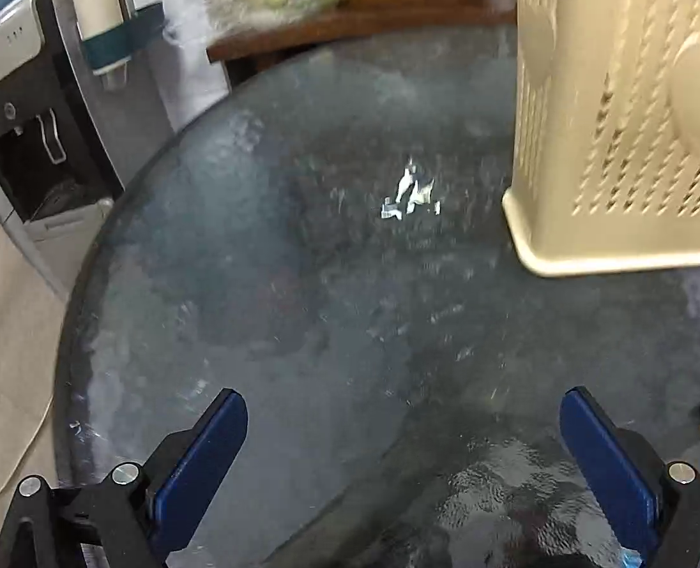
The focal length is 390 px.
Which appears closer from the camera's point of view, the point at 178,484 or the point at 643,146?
the point at 178,484

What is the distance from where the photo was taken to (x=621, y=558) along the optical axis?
0.08 m

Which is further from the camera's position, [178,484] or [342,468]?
[342,468]

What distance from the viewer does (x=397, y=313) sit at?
0.17m

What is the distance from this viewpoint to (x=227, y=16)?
1.926 ft

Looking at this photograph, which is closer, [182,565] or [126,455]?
[182,565]

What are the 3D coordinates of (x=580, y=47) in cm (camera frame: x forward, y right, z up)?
(8.5, 6.5, 7.0)

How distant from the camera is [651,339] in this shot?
0.431ft

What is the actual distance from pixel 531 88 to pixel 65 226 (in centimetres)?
83.1

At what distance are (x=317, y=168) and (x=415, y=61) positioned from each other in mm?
217

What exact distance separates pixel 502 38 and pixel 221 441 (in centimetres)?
52.8

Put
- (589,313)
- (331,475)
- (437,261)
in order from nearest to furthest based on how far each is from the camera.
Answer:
(331,475) → (589,313) → (437,261)

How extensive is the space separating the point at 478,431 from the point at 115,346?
178 mm

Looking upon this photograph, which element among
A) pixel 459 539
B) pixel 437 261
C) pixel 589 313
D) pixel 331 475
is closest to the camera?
pixel 459 539

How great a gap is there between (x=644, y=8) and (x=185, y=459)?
0.552 ft

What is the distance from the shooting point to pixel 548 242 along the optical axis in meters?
0.15

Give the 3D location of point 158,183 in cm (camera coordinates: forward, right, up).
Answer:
(27.8, -15.3, 7.7)

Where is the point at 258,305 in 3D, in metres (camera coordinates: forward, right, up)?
(0.182, -0.043, -0.010)

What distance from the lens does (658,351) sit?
0.13 m

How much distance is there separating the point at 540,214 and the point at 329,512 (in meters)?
0.14

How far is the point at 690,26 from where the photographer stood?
0.07 metres

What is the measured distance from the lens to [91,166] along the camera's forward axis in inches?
22.04

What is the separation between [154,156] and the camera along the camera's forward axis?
1.025 ft
